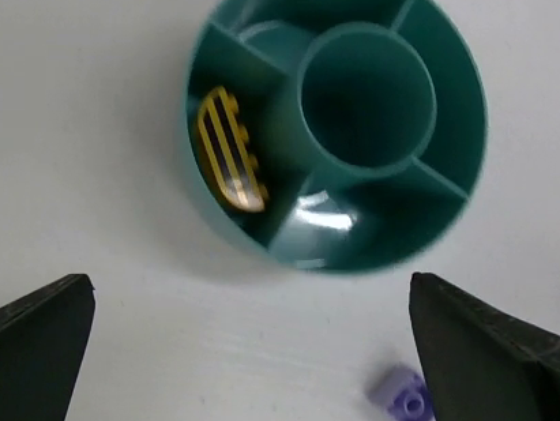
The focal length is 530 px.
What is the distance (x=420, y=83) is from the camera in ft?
0.781

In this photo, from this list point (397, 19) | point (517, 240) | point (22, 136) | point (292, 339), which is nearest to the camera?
point (397, 19)

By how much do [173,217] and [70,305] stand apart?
0.602 feet

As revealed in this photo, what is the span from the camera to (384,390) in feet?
1.098

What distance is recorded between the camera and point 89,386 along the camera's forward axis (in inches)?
11.62

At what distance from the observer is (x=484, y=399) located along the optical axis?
0.323ft

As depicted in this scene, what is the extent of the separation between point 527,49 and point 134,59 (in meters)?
0.281

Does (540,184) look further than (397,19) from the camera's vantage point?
Yes

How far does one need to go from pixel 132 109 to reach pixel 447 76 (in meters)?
0.178

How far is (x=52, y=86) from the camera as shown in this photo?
0.304 m

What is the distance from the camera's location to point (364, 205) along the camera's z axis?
0.327m

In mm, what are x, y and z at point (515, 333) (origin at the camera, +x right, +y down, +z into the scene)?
(43, 22, 97)

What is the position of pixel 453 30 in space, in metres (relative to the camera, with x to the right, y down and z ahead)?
(0.085, -0.089, 0.267)

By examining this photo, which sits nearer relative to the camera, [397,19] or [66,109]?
[397,19]

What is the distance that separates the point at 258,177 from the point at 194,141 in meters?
0.037

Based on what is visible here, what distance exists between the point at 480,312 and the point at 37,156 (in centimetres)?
26.5

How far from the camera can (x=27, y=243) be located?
29.3 cm

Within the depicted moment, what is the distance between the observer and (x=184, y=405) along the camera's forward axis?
0.308 metres

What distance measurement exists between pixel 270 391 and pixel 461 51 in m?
0.220

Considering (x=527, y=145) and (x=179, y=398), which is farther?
(x=527, y=145)

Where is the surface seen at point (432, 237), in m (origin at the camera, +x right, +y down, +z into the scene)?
(0.074, 0.013, 0.260)

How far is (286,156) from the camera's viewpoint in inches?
9.72

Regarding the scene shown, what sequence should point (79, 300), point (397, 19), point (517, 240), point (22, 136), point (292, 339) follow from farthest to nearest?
1. point (517, 240)
2. point (292, 339)
3. point (22, 136)
4. point (397, 19)
5. point (79, 300)
